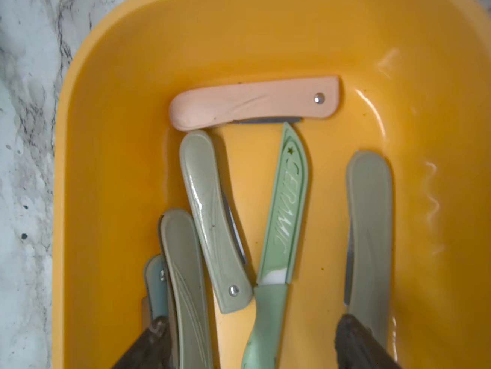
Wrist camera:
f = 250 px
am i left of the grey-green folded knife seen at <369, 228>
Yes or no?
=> Yes.
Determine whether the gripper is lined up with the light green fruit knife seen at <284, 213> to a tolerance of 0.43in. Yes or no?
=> No.
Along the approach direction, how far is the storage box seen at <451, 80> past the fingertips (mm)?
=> About 41mm.
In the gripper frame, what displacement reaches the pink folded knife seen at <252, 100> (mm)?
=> Right: 2mm, up: 65mm and forward: 85mm.
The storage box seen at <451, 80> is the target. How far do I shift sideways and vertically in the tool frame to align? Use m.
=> Right: 0.077m and up: 0.079m.
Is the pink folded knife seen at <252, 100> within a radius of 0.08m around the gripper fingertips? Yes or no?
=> No.
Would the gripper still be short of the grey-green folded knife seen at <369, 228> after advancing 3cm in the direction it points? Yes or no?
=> Yes.
